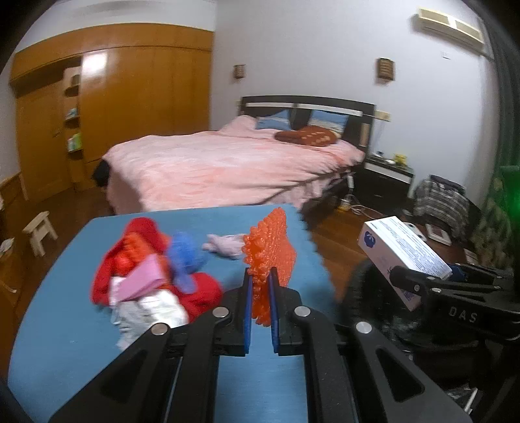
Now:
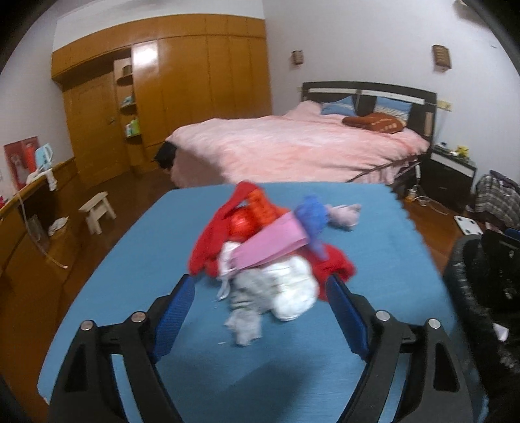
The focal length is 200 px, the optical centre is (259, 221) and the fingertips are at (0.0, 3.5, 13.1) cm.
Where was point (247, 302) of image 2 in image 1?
[128, 328]
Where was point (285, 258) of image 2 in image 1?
[155, 292]
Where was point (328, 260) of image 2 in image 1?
[195, 293]
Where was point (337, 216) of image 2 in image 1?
[221, 247]
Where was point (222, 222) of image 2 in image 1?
[106, 261]
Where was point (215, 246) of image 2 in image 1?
[103, 281]
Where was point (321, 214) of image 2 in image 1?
[188, 253]
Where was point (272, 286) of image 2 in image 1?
[144, 315]
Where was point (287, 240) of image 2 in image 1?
[146, 280]
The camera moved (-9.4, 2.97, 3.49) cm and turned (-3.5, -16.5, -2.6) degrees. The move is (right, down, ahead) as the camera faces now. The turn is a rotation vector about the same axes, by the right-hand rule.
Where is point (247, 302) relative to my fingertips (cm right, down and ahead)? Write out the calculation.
Match in image 1: (128, 328)
Lens distortion: too large to triangulate
Depth by eye ≈ 18.7 cm
Right of the camera ≈ -1.3 cm
Down from the camera ≈ 8.0 cm
Offset = (right, down, depth) − fingertips = (-1.3, 8.0, 18.7) − (0.0, 3.5, 13.1) = (-1.3, 4.5, 5.6) cm
Would the fingertips close on that exact spot? no
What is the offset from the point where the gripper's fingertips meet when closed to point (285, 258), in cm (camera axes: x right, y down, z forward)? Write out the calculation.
Match in image 1: (155, 292)
Lens distortion: too large to triangulate
Depth by eye ≈ 21.2 cm
Right of the camera = (x − centre x) × depth ÷ focal length = (285 − 259) × 21.2 ÷ 200 = 2.8 cm
Down from the camera = (y − centre y) × depth ÷ focal length = (258 − 221) × 21.2 ÷ 200 = 3.9 cm
Offset = (right, down, depth) − fingertips = (2.8, 3.9, 21.2) − (0.0, 3.5, 13.1) = (2.8, 0.4, 8.1) cm
Would the fingertips close on that exact spot? no
